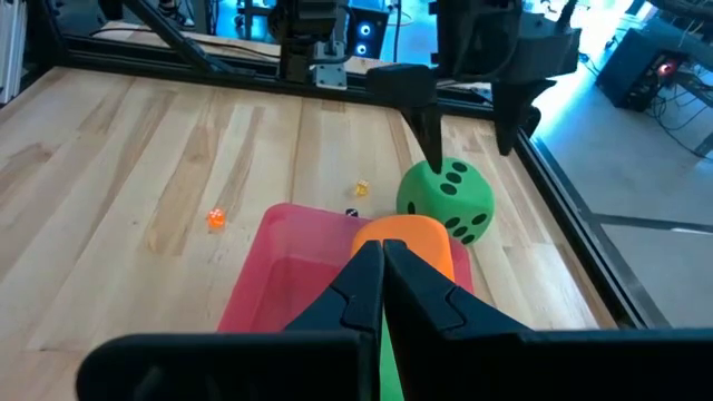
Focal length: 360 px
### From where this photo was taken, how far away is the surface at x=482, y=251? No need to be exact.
42 cm

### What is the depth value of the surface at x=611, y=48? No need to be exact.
337 cm

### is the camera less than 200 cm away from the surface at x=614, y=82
no

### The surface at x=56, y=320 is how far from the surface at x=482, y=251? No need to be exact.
41 cm

